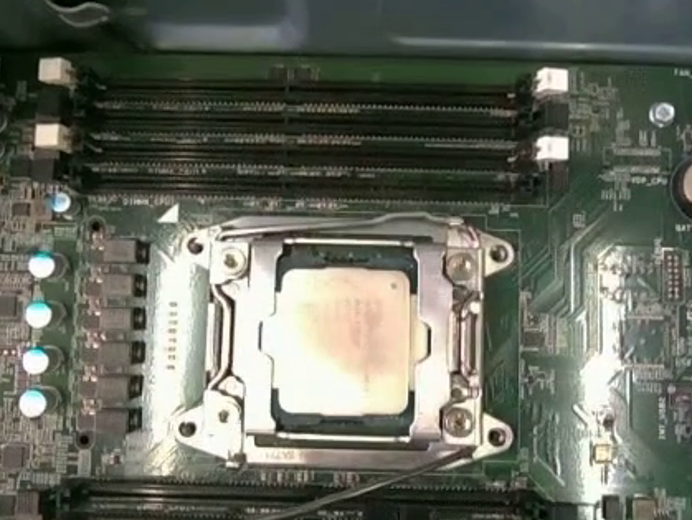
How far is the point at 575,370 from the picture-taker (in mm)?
198

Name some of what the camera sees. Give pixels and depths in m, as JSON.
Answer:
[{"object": "cpu cover", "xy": [258, 332], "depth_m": 0.195}]

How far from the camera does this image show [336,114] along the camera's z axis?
206 millimetres

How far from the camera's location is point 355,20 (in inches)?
7.58

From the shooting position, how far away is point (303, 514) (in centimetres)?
19.3

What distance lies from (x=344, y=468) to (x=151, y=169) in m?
0.110

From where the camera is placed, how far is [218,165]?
0.207 m

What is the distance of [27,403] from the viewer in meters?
0.191

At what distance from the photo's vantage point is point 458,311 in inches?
7.68

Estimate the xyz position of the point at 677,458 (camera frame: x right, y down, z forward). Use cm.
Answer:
(10.1, 6.0, 19.5)

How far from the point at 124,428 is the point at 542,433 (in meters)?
0.125

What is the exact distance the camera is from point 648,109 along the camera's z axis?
20.8 cm

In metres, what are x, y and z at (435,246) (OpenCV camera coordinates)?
(0.027, -0.004, 0.198)

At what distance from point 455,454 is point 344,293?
0.059m

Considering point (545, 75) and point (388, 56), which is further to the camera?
point (388, 56)

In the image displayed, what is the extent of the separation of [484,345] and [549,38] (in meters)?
0.096
